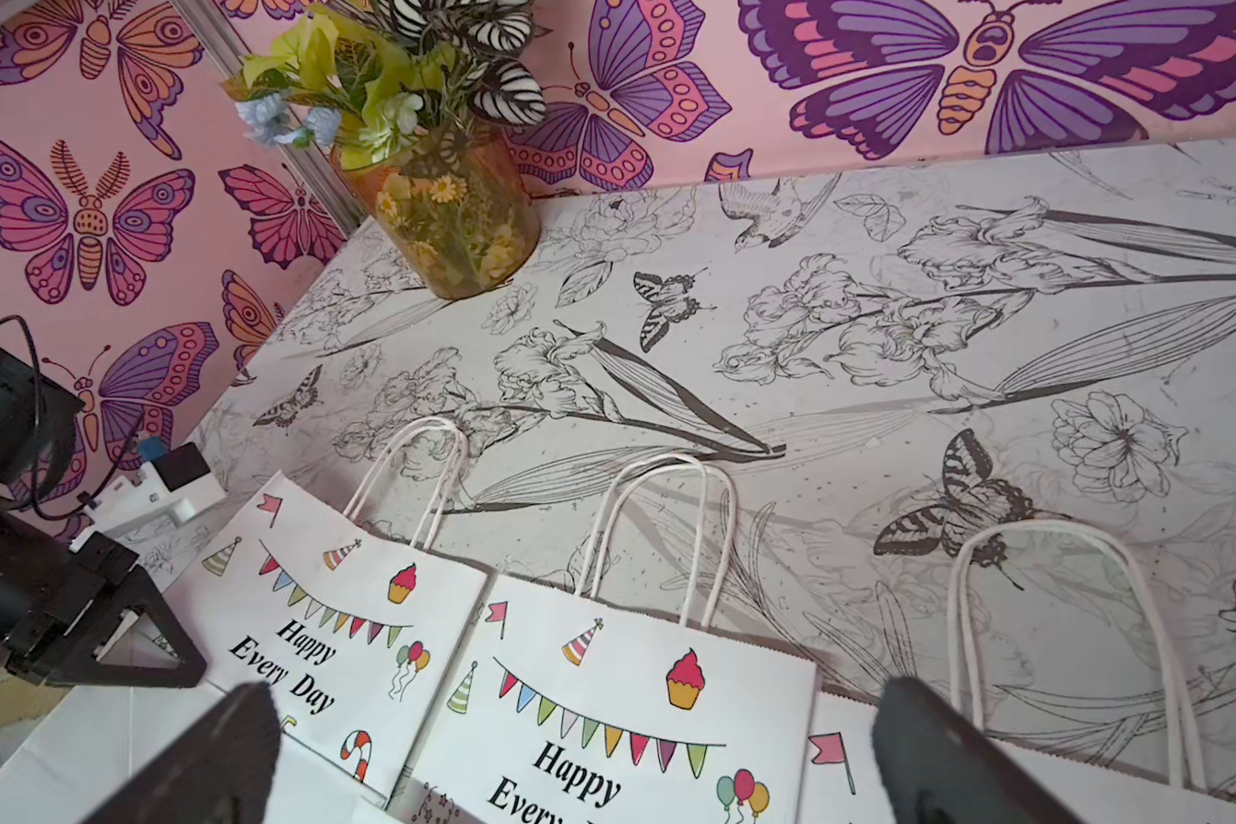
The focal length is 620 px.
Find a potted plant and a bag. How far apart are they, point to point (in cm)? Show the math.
Potted plant: at (406, 73), depth ≈ 51.8 cm
Bag: at (609, 753), depth ≈ 32.6 cm
Difference across the image ≈ 44.5 cm
Depth difference = 51.8 - 32.6 = 19.2 cm
Straight-line distance = sqrt(difference across the image^2 + depth difference^2) = sqrt(44.5^2 + 19.2^2) = 48.5 cm
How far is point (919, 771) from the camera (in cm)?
8.6
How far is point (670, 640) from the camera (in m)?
0.351
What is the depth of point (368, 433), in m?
0.583
